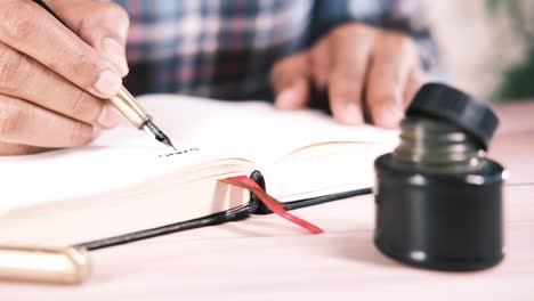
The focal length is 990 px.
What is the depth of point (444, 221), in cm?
37.0
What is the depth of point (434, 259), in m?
0.376
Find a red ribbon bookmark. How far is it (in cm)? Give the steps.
Location: (270, 202)
Edge pixels: (233, 177), (320, 233)
Size in pixels = √((320 - 233)² + (233 - 177)²) = 103 px
Physical size ≈ 4.5 cm
Distance from the camera = focal length · physical size / size in pixels = 990 · 4.5 / 103 = 43.3 cm
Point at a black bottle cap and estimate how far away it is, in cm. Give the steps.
Location: (455, 111)
Edge pixels: (417, 94), (495, 128)
Size in pixels = √((495 - 417)² + (128 - 94)²) = 85 px
Physical size ≈ 3.3 cm
Distance from the camera = focal length · physical size / size in pixels = 990 · 3.3 / 85 = 38.4 cm
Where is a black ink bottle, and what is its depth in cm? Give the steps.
Location: (441, 186)
Edge pixels: (438, 268), (445, 86)
Size in pixels = √((445 - 438)² + (268 - 86)²) = 182 px
Physical size ≈ 6.9 cm
Distance from the camera = focal length · physical size / size in pixels = 990 · 6.9 / 182 = 37.5 cm
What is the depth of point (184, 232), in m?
0.428
